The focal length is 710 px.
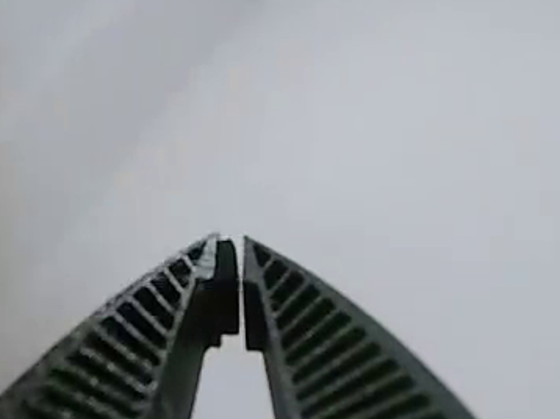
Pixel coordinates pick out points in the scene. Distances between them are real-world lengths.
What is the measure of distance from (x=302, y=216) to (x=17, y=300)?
61.5 centimetres

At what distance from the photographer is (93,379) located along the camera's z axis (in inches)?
3.88

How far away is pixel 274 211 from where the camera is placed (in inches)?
39.74

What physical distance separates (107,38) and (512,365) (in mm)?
1179

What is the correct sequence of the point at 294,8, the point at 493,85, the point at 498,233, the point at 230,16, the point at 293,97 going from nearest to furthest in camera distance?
the point at 498,233 → the point at 493,85 → the point at 293,97 → the point at 294,8 → the point at 230,16

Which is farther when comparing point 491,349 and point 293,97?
point 293,97

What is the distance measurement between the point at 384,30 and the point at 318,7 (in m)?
0.192

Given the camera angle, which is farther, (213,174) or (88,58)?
(88,58)

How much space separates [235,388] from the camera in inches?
35.32

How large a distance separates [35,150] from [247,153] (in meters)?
0.619

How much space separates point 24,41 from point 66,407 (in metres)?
1.553

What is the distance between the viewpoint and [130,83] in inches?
57.55

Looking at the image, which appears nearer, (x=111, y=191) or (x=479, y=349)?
(x=479, y=349)

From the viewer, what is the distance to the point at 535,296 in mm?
708

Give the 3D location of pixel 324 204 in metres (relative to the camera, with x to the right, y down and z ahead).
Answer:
(0.060, -0.007, 0.958)

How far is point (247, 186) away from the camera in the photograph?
1077 millimetres

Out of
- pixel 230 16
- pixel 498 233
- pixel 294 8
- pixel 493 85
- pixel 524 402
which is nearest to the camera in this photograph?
pixel 524 402

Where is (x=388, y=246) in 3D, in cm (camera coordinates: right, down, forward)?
(12.9, 4.4, 85.2)

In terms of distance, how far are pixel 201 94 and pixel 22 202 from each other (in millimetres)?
454

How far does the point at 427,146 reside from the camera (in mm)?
907

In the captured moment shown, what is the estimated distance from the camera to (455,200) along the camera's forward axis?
32.75 inches

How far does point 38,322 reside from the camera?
3.969ft

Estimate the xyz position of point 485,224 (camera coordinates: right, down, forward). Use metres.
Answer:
(0.226, 0.016, 0.790)
